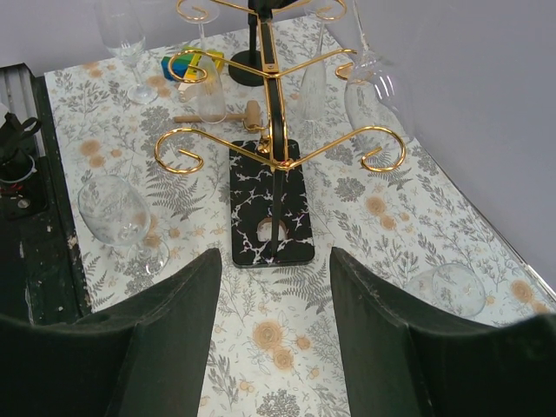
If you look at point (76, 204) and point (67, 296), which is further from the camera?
point (76, 204)

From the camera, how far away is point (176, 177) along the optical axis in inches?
25.81

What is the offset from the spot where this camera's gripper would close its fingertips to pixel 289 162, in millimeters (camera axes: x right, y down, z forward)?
(12, -66, 177)

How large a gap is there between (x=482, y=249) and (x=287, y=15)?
30.58 inches

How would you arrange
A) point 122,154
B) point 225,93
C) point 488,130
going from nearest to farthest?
point 488,130 → point 122,154 → point 225,93

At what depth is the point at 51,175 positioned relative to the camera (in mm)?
644

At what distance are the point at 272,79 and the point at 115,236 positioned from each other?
0.297 metres

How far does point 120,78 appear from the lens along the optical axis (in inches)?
30.58

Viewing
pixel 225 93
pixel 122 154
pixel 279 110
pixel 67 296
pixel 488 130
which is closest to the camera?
pixel 279 110

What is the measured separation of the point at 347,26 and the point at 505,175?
1.705ft

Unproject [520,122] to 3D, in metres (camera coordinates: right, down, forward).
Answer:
(0.396, -0.147, 0.551)

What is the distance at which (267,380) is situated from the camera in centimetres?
49.7

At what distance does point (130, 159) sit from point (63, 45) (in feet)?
1.182

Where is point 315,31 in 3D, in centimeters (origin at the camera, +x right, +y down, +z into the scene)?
(10.1, -48.5, 91.1)

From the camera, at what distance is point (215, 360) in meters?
0.505

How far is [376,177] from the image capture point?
0.689 metres

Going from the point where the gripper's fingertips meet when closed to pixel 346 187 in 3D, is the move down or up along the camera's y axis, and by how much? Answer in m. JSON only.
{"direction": "up", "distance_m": 0.068}

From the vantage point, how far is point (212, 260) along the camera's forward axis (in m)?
0.129

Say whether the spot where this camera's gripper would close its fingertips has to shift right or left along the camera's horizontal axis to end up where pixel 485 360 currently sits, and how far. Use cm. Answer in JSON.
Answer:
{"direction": "right", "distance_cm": 2.8}

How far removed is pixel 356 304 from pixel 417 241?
22.70 inches

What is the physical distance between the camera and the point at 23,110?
2.348ft

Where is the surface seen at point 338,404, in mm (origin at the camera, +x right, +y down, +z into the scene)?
(86, 277, 488)

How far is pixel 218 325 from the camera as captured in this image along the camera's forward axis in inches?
20.85

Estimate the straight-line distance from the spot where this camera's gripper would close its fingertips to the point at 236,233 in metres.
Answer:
0.444

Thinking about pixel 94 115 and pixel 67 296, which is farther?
pixel 94 115

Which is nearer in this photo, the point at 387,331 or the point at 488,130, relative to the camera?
the point at 387,331

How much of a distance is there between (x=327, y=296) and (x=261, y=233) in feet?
0.505
